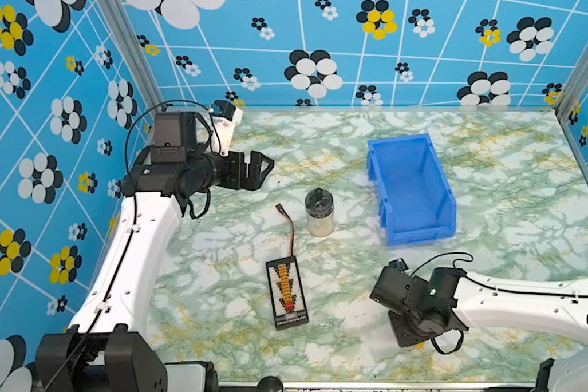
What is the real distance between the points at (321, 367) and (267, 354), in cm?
10.9
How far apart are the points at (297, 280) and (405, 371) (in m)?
0.272
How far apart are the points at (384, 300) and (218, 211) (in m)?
0.503
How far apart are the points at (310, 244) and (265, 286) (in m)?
0.136
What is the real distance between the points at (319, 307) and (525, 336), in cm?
41.1
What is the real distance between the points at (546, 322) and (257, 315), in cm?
56.3
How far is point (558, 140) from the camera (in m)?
1.152
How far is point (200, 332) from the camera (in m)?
0.841
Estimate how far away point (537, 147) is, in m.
1.136
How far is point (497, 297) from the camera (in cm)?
53.9
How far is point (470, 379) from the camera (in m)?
0.787
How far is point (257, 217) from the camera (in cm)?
100.6
